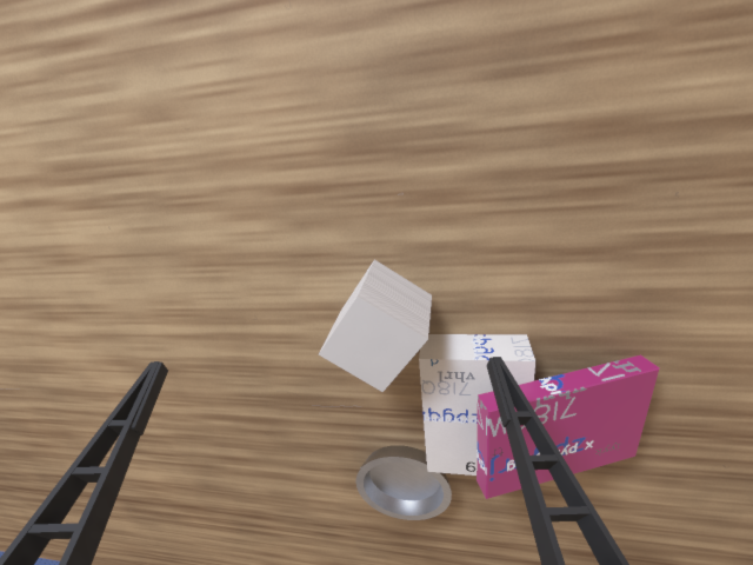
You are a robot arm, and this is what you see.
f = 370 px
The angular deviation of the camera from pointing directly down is 28°.
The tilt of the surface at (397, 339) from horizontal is 0°.
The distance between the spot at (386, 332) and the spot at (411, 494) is 5.9 in.
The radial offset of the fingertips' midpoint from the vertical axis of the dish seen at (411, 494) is 5.4 in.
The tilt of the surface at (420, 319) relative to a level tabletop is 90°.
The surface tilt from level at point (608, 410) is 22°.
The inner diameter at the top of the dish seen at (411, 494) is 1.9 in.
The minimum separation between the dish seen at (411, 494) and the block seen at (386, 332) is 2.8 in.
